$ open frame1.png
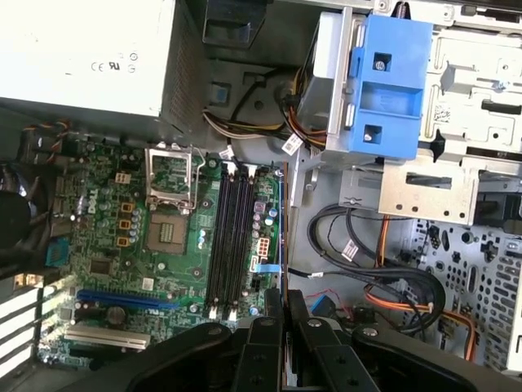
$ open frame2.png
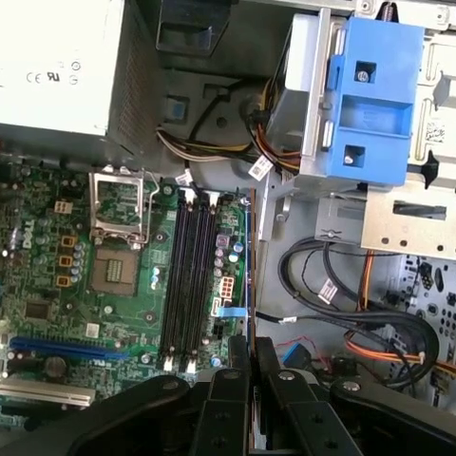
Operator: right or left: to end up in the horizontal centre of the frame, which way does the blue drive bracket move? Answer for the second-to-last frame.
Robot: Left.
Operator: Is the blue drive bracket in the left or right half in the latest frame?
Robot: Right.
